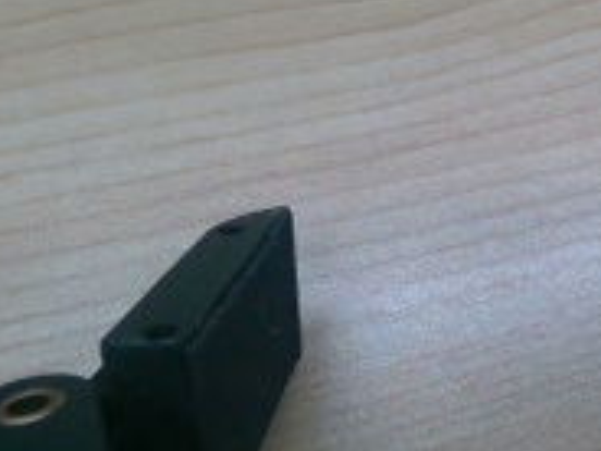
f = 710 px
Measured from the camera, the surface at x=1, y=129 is 13.9 centimeters away.
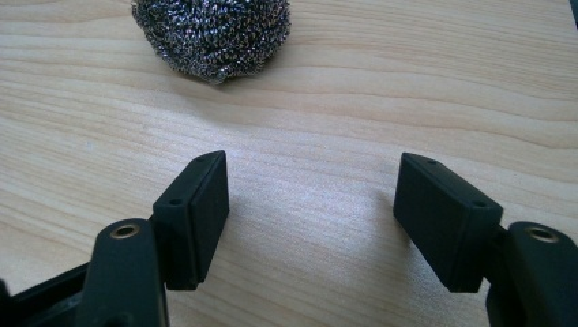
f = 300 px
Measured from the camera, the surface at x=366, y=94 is 13.6 centimeters away.
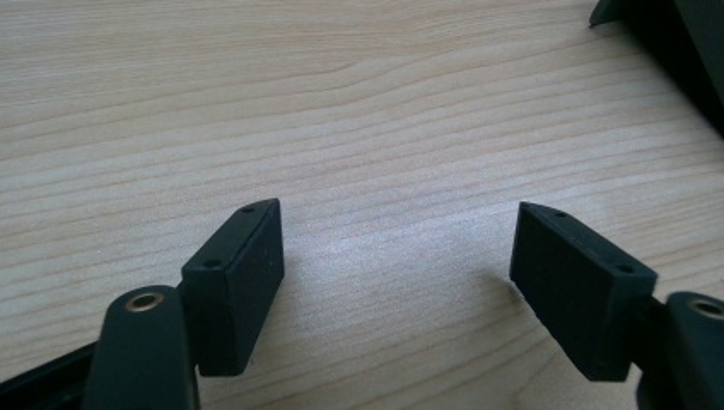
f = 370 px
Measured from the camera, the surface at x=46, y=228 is 11.1 centimeters away.
